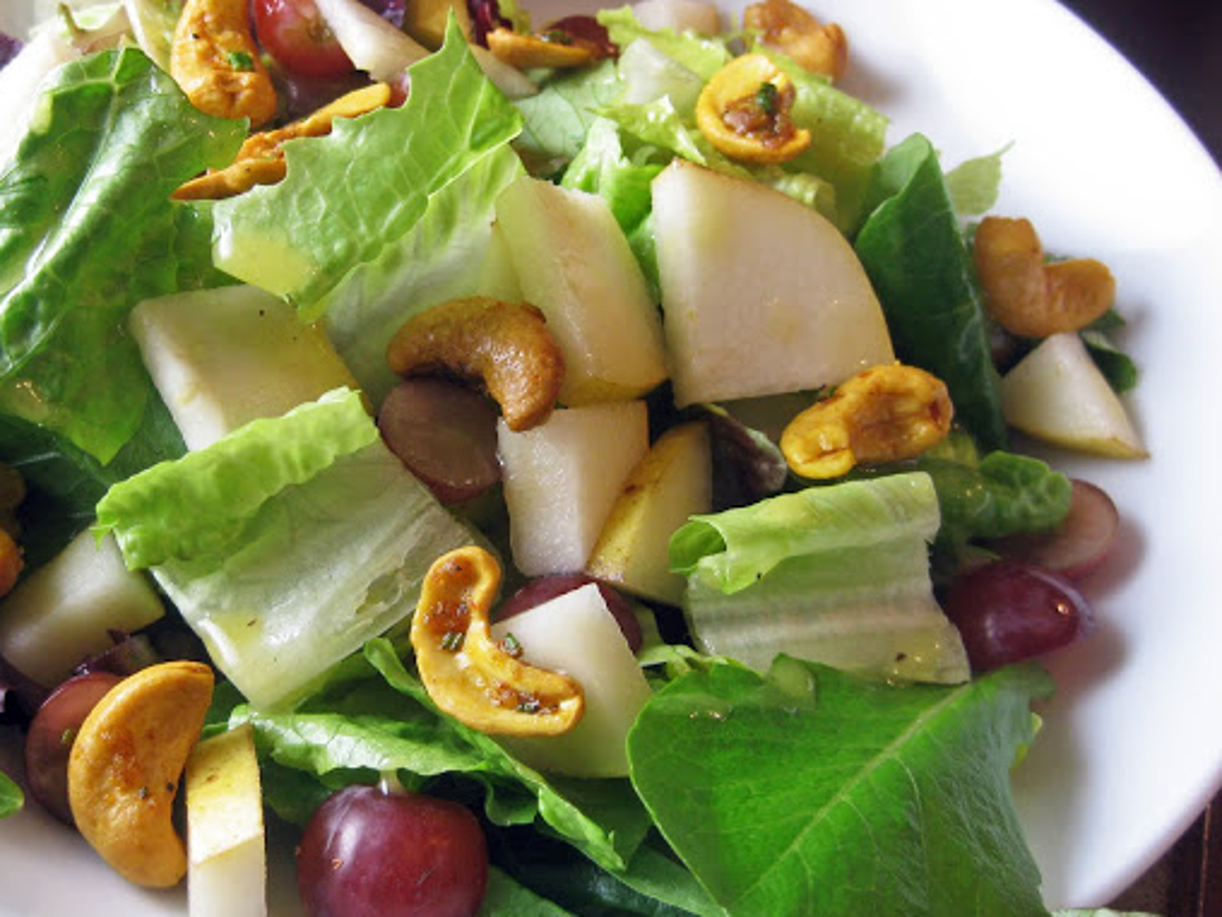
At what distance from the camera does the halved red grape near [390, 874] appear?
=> Approximately 23.2 centimetres.
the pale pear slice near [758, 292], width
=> Maybe 2.8 centimetres.
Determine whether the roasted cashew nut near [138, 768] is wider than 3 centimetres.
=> No
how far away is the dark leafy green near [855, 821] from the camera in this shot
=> It's roughly 23.0 centimetres from the lens.
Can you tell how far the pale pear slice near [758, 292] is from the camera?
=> 26.9 centimetres from the camera.
